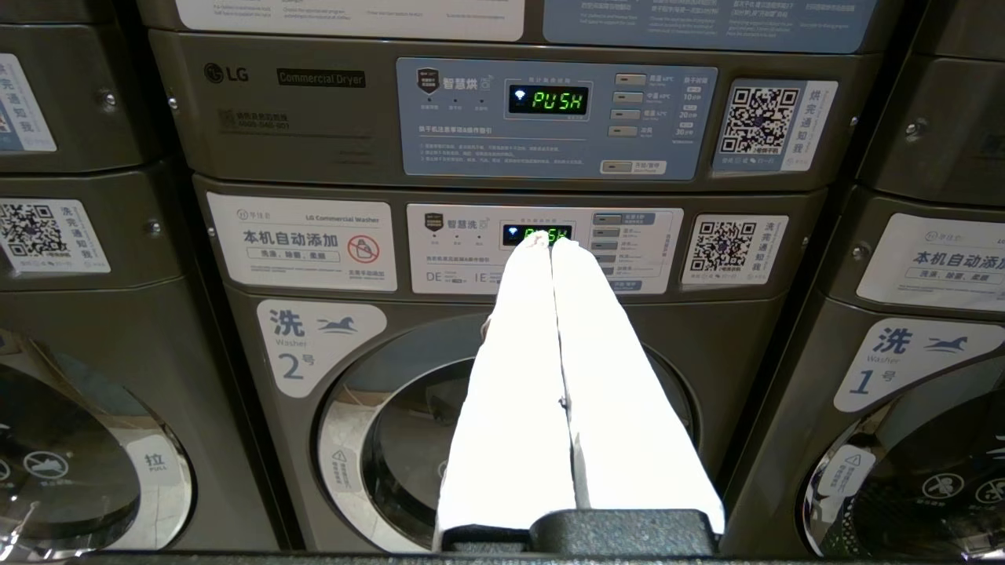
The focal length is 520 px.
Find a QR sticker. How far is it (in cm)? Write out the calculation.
Pixel: (762, 107)
Edges: (759, 154), (760, 87)
Apparent size = sqrt((760 - 759)^2 + (154 - 87)^2) = 67 px
Physical size ≈ 6.1 cm
Distance = focal length * physical size / apparent size = 520 * 6.1 / 67 = 47.3 cm
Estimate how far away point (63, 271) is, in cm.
54.7
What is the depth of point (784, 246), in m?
0.553
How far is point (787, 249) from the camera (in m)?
0.557
